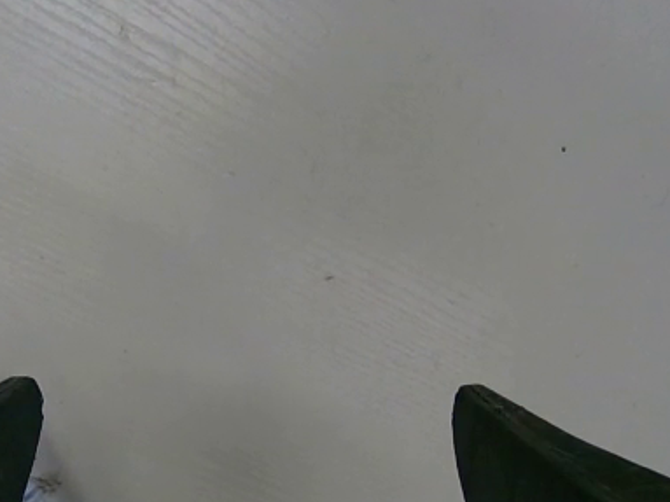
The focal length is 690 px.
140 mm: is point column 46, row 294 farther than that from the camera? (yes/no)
Yes.
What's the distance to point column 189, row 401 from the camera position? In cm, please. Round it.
25 cm.
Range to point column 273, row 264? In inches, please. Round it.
10 in.
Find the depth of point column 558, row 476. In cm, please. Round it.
10 cm.
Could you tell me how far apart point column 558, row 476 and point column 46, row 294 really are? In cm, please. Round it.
18 cm.
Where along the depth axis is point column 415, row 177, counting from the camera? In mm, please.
269 mm.
